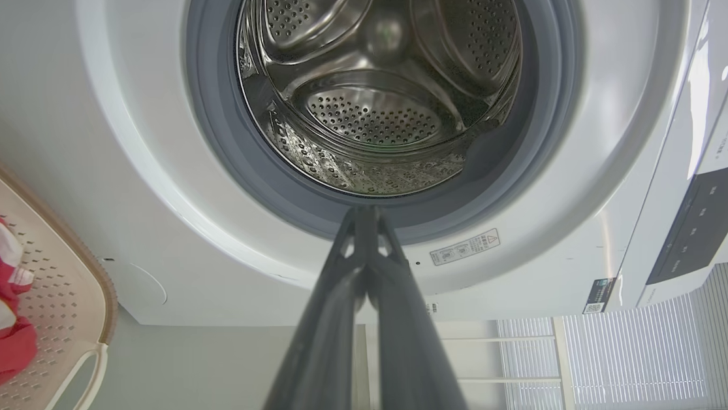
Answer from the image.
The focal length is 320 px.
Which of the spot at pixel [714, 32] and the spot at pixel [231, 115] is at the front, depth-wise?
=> the spot at pixel [714, 32]
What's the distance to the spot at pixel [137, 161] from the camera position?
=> 33.4 cm
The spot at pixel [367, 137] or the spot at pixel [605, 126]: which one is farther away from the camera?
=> the spot at pixel [367, 137]
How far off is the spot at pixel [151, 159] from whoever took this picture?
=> 34.4 cm
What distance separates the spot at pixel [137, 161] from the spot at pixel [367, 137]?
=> 48.1 cm
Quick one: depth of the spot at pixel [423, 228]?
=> 36.4 cm
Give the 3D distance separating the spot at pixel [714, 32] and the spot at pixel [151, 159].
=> 51.2 cm
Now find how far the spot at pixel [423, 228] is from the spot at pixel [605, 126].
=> 19.8 cm
